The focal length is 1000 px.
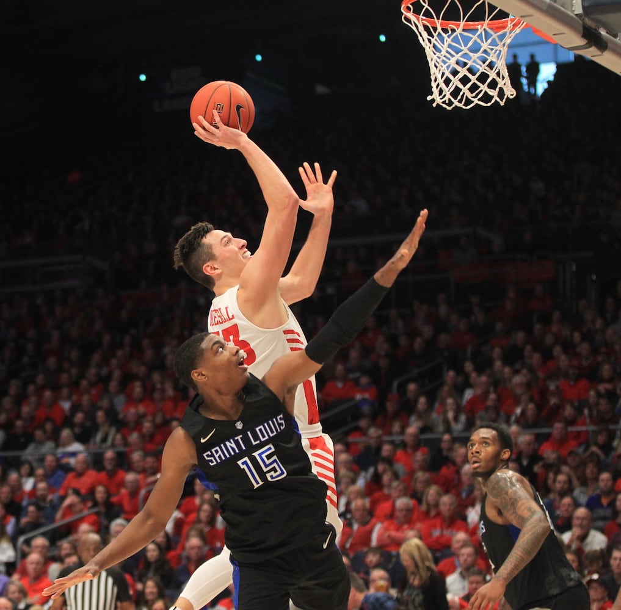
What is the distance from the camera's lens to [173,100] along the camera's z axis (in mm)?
26219

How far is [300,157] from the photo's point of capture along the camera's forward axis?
22.0m

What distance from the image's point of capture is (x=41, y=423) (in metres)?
14.6

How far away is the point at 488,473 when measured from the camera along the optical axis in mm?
5039

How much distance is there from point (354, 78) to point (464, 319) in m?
13.1

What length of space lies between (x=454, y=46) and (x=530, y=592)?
328 cm

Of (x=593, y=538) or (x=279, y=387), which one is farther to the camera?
(x=593, y=538)

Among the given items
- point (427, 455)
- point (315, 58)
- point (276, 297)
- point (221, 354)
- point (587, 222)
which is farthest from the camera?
point (315, 58)

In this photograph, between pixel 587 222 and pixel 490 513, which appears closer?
pixel 490 513

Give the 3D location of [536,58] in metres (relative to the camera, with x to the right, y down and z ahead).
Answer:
(4.95, -5.40, 22.00)

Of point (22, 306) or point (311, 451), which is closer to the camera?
point (311, 451)

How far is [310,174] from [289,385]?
172cm

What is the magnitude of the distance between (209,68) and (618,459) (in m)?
18.5

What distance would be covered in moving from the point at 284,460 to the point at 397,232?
13.2 meters

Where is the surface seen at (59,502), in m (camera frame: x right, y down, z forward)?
(-2.99, 2.36, 11.98)

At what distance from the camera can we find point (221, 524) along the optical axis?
10.4m

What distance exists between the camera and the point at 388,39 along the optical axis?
24078 millimetres

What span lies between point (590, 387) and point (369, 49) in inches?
609

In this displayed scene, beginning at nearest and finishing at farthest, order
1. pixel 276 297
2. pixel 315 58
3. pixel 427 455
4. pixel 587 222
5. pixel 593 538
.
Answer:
pixel 276 297 → pixel 593 538 → pixel 427 455 → pixel 587 222 → pixel 315 58

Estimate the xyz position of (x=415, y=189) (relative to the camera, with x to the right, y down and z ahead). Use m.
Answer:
(1.94, -2.14, 18.58)

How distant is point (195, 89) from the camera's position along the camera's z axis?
84.1 feet

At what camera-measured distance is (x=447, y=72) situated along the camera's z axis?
586 cm

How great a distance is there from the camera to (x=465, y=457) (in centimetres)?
1016
